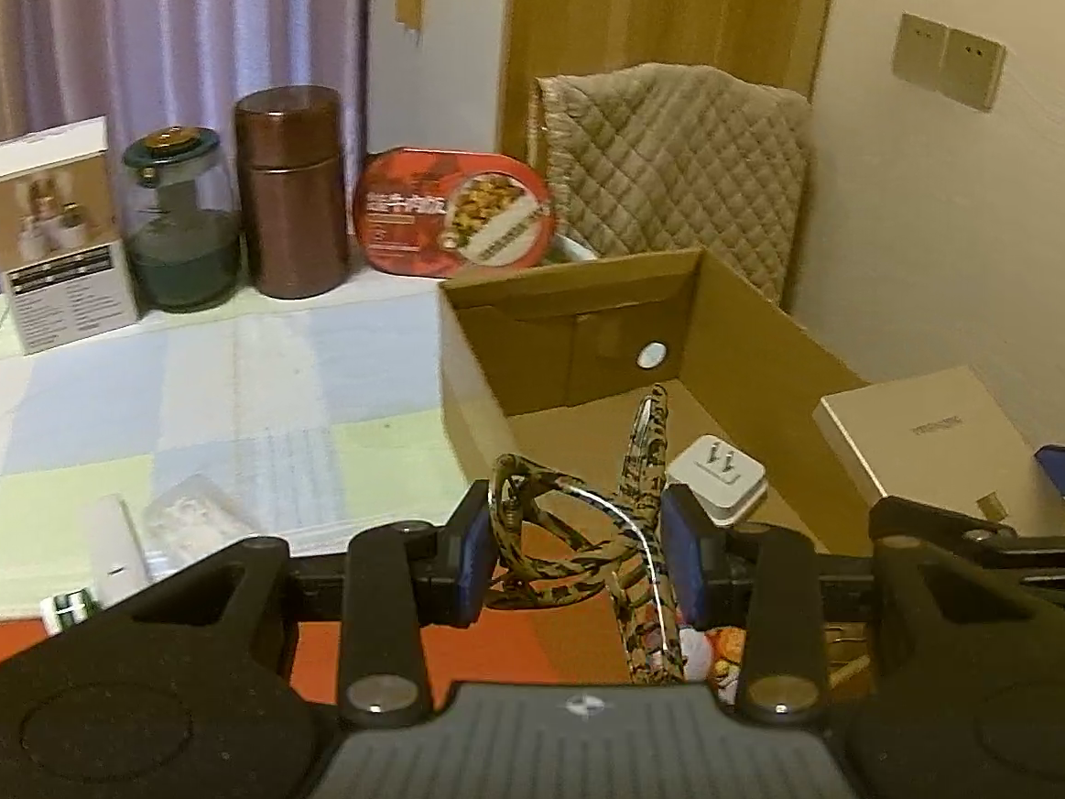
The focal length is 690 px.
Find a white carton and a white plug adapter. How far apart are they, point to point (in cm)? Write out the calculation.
White carton: pixel (58, 235), depth ≈ 47.4 cm
White plug adapter: pixel (717, 478), depth ≈ 45.3 cm
Difference across the image ≈ 58.9 cm
Depth difference = 47.4 − 45.3 = 2.1 cm
Straight-line distance = √(difference across the image² + depth difference²) = √(58.9² + 2.1²) = 58.9 cm
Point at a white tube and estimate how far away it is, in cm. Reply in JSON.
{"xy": [117, 547], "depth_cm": 35.2}
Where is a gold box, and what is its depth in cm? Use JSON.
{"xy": [932, 446], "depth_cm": 21.2}
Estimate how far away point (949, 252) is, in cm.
81.6
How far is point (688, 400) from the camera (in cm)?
56.6
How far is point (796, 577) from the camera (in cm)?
8.6
